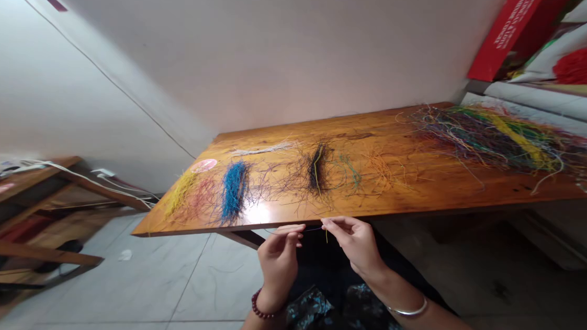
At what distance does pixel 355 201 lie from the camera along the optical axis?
39.9 cm

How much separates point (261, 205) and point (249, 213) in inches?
1.53

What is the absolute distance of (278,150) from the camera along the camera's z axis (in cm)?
67.5

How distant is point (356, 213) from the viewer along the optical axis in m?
0.372

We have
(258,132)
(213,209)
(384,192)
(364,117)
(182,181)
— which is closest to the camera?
(384,192)

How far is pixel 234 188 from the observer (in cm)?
50.6

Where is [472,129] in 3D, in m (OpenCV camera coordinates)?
(0.487, -0.129, 0.411)

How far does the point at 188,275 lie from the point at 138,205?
3.398 ft

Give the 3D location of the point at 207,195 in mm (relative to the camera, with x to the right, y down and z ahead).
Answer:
(-272, 130, 548)

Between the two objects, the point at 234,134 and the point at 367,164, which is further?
the point at 234,134

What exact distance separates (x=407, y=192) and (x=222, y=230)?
48.4 cm

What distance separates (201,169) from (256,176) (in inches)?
10.25

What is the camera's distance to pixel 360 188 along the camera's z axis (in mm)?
430

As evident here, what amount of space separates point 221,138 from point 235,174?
475mm

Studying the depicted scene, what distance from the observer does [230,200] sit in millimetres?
476

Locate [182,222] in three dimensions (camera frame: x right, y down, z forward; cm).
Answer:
(-30.1, 20.8, 47.7)

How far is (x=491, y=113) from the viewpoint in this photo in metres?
0.444

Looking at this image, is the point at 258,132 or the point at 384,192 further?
the point at 258,132

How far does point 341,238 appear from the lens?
258 mm

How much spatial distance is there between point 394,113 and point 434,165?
1.489ft

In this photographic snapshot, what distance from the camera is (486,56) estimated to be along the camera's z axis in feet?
1.829

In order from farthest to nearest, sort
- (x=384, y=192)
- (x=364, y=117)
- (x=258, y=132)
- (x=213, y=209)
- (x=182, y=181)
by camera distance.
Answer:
(x=258, y=132) → (x=364, y=117) → (x=182, y=181) → (x=213, y=209) → (x=384, y=192)

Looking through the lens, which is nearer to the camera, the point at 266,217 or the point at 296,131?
the point at 266,217
